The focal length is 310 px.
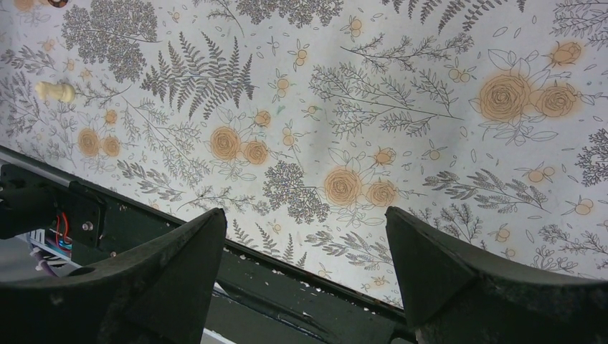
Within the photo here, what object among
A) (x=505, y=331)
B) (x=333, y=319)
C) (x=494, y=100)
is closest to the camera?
(x=505, y=331)

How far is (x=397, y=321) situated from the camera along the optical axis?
0.335 metres

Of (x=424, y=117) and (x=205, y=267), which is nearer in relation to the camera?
(x=205, y=267)

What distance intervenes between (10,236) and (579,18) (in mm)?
655

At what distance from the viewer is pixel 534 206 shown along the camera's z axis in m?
0.283

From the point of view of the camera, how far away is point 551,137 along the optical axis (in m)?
0.272

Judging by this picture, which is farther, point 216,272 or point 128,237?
point 128,237

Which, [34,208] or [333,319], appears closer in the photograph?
[333,319]

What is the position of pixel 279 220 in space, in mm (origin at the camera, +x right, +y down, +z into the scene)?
(-31, 52, 359)

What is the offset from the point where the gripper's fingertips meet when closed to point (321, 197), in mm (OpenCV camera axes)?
(17, 6, 191)

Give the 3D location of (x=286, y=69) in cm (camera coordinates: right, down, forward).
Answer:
(-2.2, -11.3, 33.1)

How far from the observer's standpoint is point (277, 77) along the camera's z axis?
0.335 meters

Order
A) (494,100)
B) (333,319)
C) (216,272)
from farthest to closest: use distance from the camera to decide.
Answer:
(333,319), (494,100), (216,272)

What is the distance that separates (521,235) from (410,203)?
0.342 feet

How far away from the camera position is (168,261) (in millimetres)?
90

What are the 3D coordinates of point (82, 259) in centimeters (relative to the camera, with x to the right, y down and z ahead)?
(-33.7, 12.6, 46.0)

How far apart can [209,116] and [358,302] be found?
27.4cm

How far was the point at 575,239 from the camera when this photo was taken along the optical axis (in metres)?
0.278

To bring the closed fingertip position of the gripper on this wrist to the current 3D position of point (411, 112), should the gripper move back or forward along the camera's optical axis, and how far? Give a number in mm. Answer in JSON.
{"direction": "forward", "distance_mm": 153}

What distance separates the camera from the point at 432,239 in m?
0.099

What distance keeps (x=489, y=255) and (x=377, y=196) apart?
0.783 feet

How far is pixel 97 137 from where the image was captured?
419 millimetres

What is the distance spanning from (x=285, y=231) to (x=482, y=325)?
0.300 metres

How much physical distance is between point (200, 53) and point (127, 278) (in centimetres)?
34.1

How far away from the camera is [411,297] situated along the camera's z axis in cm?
11.4

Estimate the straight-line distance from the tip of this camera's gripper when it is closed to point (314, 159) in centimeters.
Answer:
19.1

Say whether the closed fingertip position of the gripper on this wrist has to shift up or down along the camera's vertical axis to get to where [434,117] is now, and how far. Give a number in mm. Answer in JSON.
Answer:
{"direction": "up", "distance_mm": 74}
